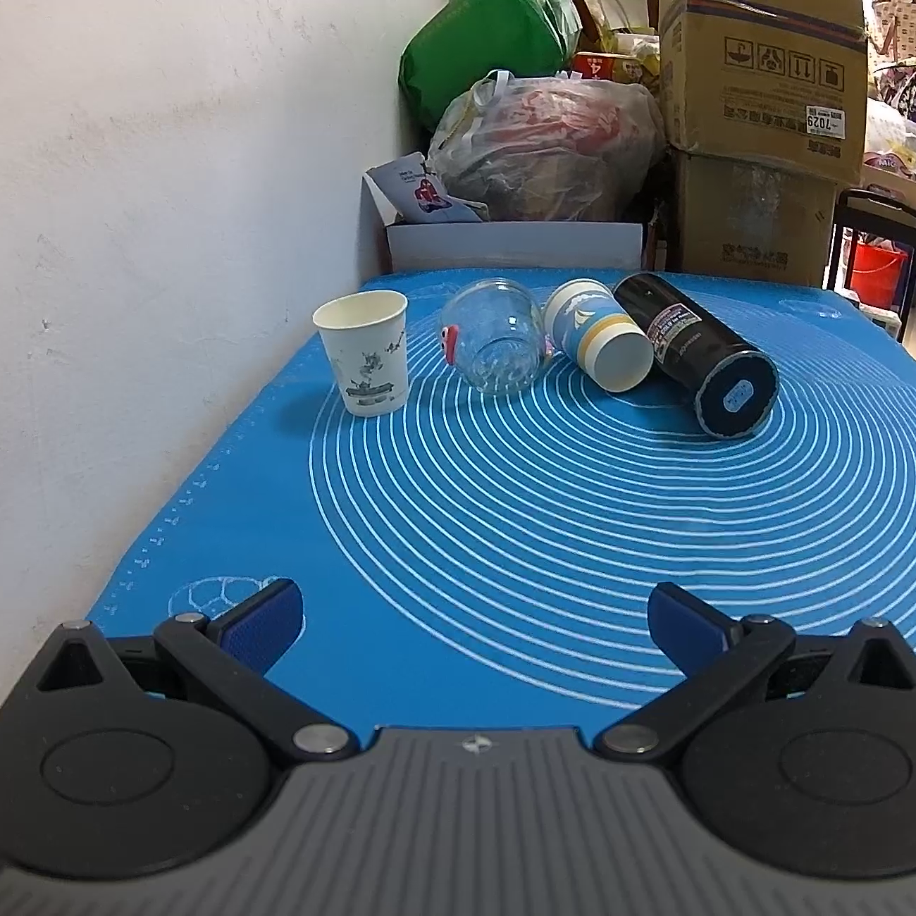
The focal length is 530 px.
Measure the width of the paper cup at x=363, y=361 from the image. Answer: 5.6 cm
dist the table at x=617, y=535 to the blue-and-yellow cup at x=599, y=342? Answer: 15.7 cm
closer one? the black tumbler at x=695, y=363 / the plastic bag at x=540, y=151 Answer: The black tumbler
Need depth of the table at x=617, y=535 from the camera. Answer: 27.6 cm
